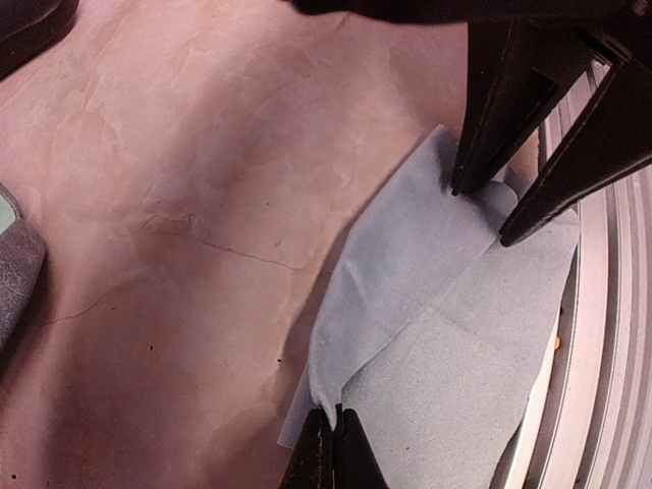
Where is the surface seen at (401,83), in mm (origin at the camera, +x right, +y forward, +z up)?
(34, 149, 73)

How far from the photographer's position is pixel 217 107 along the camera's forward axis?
0.14m

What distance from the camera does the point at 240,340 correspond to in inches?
4.45

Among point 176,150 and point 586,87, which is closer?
point 176,150

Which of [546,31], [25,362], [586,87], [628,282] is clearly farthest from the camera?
[586,87]

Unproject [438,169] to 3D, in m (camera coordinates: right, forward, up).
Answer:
(0.044, 0.135, 0.030)

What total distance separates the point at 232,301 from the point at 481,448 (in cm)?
10.3

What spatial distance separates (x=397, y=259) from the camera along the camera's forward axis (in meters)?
0.12

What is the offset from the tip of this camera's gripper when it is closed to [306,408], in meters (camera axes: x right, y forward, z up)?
(-0.008, 0.013, -0.001)

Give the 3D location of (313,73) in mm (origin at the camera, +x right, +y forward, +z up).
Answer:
(-6, 146, 75)

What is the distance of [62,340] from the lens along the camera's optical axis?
106mm

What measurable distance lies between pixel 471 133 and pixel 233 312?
0.10 m

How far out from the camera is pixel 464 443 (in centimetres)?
10.8

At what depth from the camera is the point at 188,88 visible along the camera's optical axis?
140 millimetres

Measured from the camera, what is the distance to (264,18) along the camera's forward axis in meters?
0.16

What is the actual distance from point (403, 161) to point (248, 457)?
0.400ft

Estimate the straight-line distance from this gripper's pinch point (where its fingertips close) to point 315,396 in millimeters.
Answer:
12

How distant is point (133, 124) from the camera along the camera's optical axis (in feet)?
0.43

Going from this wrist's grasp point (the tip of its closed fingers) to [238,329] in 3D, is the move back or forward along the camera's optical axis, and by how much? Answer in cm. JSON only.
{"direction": "forward", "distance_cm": 2.0}

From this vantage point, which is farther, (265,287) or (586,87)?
(586,87)

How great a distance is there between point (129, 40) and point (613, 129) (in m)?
0.21

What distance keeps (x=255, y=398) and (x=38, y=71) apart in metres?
0.20

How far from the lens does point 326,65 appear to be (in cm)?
14.8

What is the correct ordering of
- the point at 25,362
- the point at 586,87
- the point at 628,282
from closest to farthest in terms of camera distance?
the point at 25,362 < the point at 628,282 < the point at 586,87

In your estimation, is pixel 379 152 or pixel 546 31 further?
pixel 379 152

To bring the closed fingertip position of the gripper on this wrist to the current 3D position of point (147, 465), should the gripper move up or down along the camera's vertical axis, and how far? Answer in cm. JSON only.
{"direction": "down", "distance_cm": 2.5}

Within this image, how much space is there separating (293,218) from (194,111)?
6.5cm
